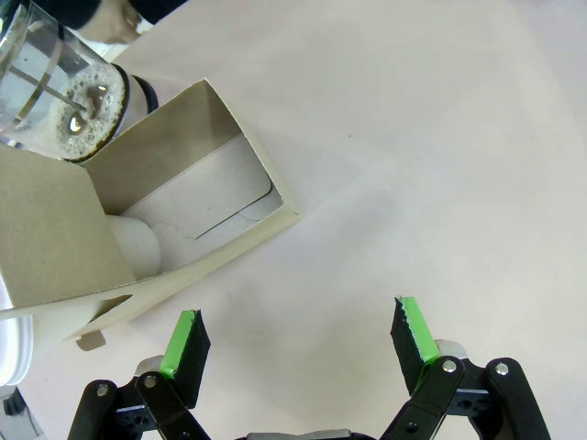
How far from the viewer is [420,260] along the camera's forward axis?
0.230 metres

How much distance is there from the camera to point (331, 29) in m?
0.253

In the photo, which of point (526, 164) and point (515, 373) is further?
point (526, 164)

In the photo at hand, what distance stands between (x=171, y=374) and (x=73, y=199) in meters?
0.111

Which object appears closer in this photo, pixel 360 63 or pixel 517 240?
pixel 517 240

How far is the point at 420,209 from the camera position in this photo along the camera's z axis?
0.233 metres

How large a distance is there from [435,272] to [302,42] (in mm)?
216

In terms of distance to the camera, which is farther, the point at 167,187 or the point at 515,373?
the point at 167,187

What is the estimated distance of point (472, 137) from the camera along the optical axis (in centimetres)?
23.1

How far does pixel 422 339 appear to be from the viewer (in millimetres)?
100

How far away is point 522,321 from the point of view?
8.41 inches

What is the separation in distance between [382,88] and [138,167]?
0.638ft

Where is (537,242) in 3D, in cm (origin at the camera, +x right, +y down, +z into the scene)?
(19.6, 1.4, 21.6)

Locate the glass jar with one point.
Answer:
(55, 91)

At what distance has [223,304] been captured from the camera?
24.8cm

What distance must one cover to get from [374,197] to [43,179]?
0.695 ft

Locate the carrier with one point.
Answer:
(183, 202)

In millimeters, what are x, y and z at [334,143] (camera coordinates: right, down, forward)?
(31, -62, 246)

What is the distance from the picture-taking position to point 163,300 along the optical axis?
0.255 meters
